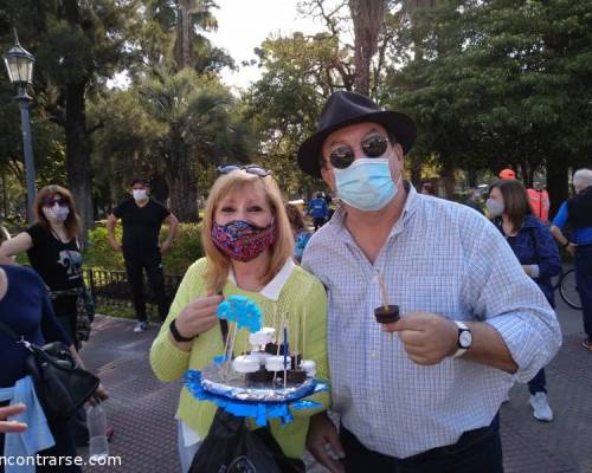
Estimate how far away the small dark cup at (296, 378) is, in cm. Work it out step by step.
Edges: (286, 377), (306, 377)
True span ≈ 6.5 cm
Apparent span = 306 - 286 = 20 px
Focal length ≈ 510 px
Distance = focal length * true span / apparent span = 510 * 6.5 / 20 = 165.8 cm
